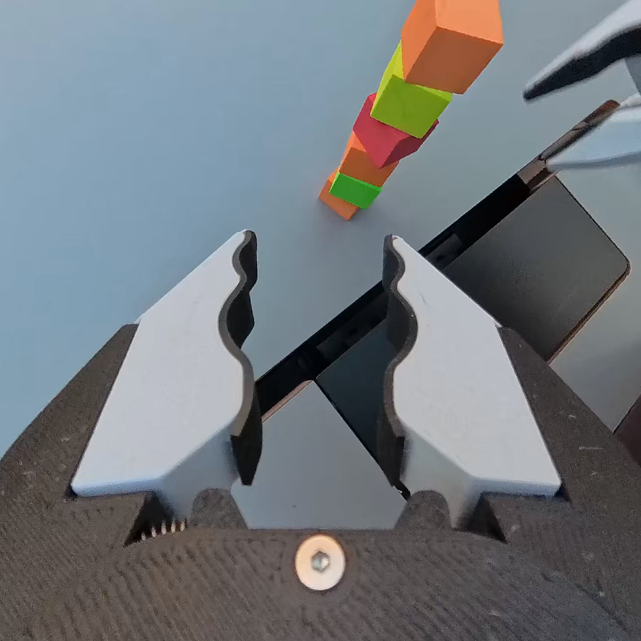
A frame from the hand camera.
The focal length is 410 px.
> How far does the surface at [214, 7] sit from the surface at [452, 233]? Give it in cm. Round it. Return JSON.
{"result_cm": 24}
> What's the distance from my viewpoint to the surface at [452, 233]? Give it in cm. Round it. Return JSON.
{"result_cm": 30}
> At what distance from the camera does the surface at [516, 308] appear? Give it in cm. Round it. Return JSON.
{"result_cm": 29}
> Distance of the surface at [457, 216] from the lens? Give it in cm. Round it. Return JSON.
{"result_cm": 29}
